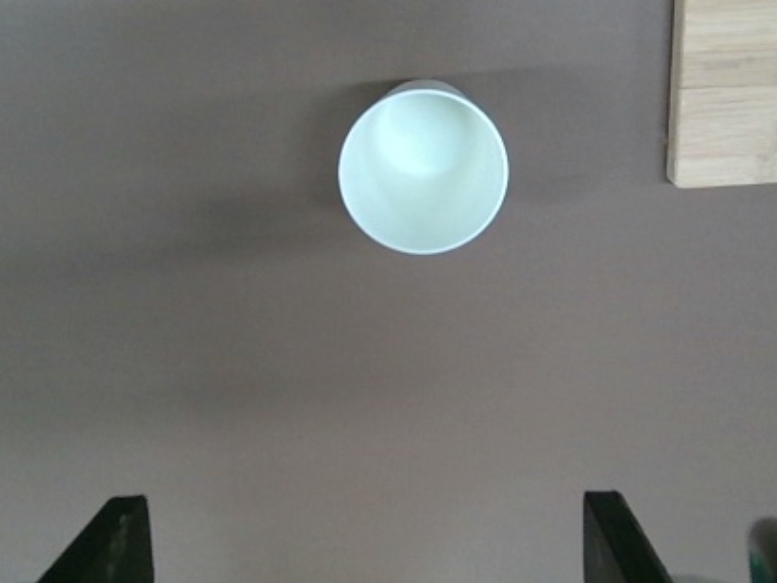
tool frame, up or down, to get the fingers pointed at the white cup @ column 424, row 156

up

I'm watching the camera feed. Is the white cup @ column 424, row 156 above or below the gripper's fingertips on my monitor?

above

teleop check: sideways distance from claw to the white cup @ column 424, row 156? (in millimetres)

19 millimetres right

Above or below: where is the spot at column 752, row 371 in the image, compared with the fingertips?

above

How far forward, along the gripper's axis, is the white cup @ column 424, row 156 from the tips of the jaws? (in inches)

9.9 inches

